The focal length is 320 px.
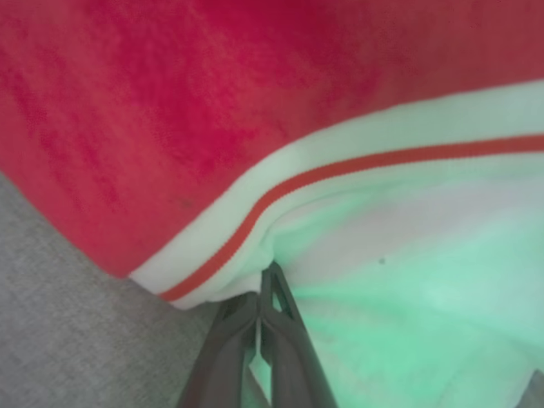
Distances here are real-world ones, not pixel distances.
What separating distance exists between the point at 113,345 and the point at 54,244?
0.104ft

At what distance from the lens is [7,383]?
0.254ft

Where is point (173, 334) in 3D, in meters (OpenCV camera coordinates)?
(-0.027, 0.037, 0.086)

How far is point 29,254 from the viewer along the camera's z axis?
0.078 metres

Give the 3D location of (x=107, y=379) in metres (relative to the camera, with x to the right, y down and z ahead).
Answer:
(-0.045, 0.049, 0.083)

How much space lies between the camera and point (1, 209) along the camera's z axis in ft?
0.251

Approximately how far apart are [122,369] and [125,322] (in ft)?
0.044

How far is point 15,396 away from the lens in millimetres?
78

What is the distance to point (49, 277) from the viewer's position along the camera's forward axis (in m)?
0.079

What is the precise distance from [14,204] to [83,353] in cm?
4.4

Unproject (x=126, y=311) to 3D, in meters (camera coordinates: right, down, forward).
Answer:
(-0.040, 0.030, 0.085)

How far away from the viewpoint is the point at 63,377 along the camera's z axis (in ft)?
0.264

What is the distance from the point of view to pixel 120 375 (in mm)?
84

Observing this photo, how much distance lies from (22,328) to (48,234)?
2.5 cm

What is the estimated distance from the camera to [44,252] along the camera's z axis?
7.9 cm

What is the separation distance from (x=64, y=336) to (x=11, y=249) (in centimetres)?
2.7

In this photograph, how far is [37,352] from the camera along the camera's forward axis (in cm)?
7.9
